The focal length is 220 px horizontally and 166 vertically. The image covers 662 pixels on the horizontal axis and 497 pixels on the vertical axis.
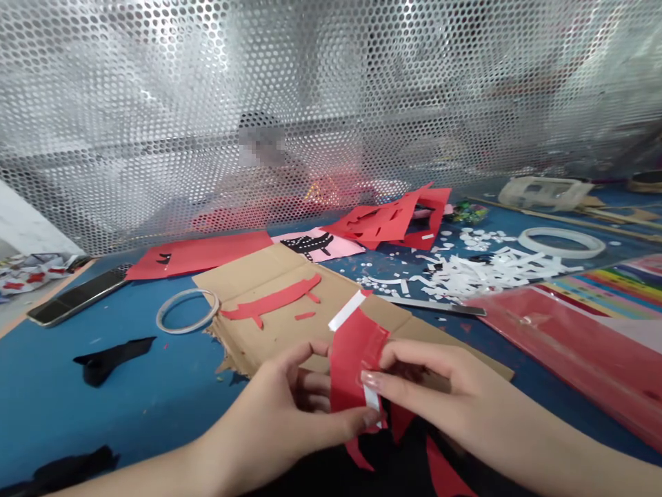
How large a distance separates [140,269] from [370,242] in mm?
445

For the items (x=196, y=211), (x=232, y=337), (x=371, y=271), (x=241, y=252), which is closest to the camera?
(x=232, y=337)

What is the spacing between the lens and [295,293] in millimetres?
312

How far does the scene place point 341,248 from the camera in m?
0.422

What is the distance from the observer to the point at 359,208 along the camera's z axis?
540mm

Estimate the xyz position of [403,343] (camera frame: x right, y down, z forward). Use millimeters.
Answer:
(48, 87, 162)

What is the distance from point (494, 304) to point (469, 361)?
0.581ft

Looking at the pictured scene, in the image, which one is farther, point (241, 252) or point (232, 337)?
point (241, 252)

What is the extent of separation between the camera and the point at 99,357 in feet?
0.716

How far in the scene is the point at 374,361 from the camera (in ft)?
0.526

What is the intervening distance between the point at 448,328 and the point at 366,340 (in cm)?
15.1

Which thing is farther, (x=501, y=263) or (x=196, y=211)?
(x=196, y=211)

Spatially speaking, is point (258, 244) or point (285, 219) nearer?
point (258, 244)

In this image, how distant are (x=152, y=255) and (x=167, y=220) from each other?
0.119 m

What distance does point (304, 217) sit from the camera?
552mm

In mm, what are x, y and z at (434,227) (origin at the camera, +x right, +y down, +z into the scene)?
(179, -50, 419)

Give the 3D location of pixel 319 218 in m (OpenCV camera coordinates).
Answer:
(-0.033, -0.103, 0.557)

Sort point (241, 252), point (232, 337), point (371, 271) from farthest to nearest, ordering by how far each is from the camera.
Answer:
1. point (241, 252)
2. point (371, 271)
3. point (232, 337)

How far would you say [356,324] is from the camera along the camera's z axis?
0.547ft

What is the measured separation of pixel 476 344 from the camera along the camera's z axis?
0.826ft

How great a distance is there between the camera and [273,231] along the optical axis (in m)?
0.513

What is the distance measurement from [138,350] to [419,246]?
460 millimetres

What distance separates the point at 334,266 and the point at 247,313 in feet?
0.560
